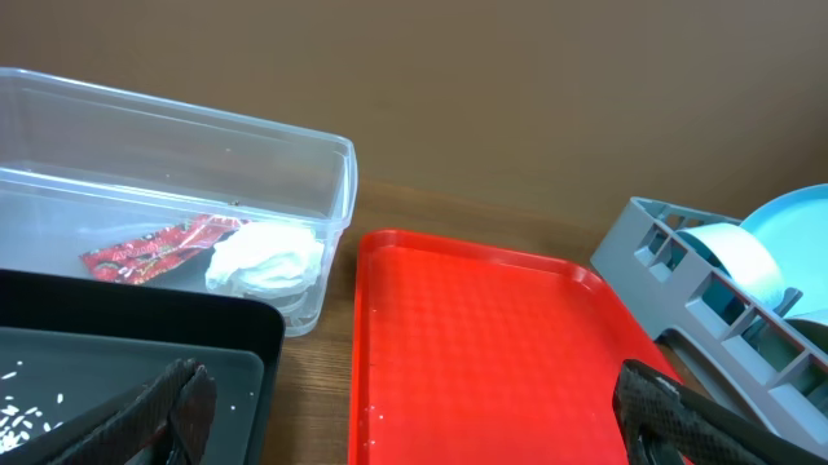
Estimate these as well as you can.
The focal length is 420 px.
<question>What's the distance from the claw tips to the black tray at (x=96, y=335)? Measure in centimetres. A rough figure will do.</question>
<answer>My estimate: 28 cm.</answer>
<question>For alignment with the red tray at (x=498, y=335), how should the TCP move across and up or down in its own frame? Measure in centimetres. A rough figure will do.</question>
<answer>The alignment correction needed for the red tray at (x=498, y=335) in gripper coordinates is 8 cm right and 18 cm down.</answer>
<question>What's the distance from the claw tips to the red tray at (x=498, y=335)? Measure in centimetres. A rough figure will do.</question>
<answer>My estimate: 31 cm.</answer>
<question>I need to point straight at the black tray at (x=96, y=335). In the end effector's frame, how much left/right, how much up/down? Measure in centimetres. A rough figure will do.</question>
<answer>The gripper should go 21 cm left and 11 cm down.</answer>
